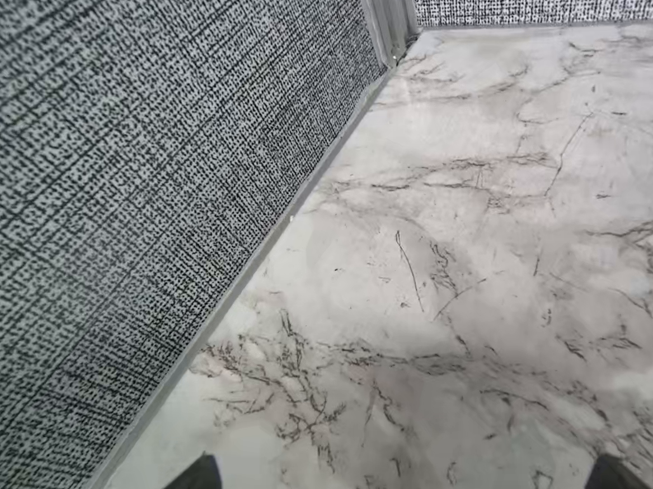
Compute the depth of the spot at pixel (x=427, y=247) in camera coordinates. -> 23.0 centimetres from the camera.
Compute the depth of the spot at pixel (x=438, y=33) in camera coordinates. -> 37.9 centimetres from the camera.
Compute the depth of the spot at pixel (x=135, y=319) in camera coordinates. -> 29.8 centimetres from the camera.
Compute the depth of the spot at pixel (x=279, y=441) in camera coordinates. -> 19.8 centimetres from the camera.
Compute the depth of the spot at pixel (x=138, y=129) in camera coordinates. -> 28.4 centimetres from the camera.
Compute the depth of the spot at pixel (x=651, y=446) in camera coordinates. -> 12.6 centimetres from the camera.
